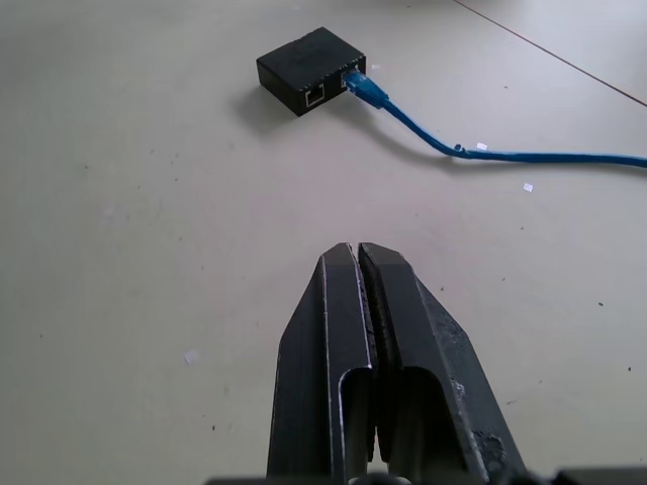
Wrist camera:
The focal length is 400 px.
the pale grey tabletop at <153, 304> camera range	190 mm
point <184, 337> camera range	180 mm
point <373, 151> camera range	237 mm
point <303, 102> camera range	252 mm
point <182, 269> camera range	200 mm
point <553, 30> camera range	296 mm
